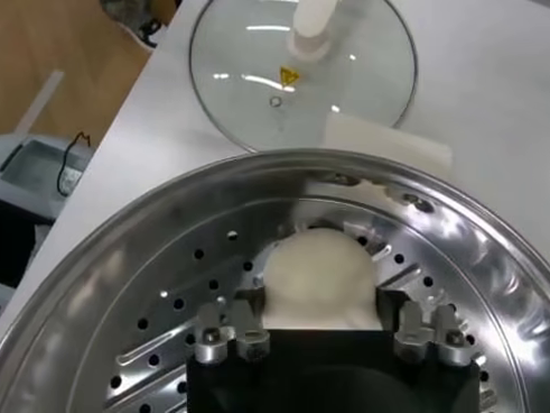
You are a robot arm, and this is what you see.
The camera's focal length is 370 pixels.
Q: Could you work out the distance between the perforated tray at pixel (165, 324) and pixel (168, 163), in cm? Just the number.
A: 23.3
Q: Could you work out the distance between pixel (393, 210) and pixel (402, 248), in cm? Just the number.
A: 3.2
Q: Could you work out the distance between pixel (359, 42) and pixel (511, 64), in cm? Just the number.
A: 20.5
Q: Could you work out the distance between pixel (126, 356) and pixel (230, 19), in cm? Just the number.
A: 41.1
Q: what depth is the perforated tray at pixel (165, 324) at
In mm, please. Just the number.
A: 239
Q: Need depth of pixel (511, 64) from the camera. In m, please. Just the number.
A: 0.458
